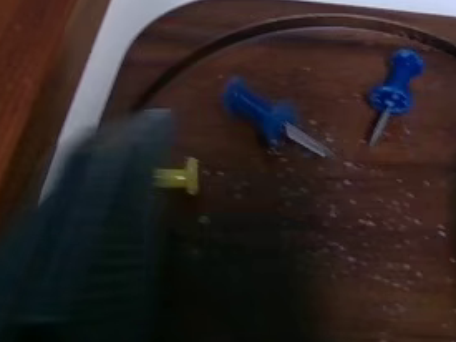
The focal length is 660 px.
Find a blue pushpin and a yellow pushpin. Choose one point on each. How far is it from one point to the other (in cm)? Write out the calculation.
Blue pushpin: at (274, 118), depth ~ 12.9 cm
Yellow pushpin: at (178, 183), depth ~ 12.0 cm
Gap across the image ~ 2.1 cm
Depth gap = 12.9 - 12.0 = 0.9 cm
Straight-line distance = sqrt(gap across the image**2 + depth gap**2) = sqrt(2.1**2 + 0.9**2) = 2.3 cm
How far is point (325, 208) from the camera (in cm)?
12.0
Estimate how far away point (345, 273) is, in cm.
11.2
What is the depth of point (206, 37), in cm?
13.9
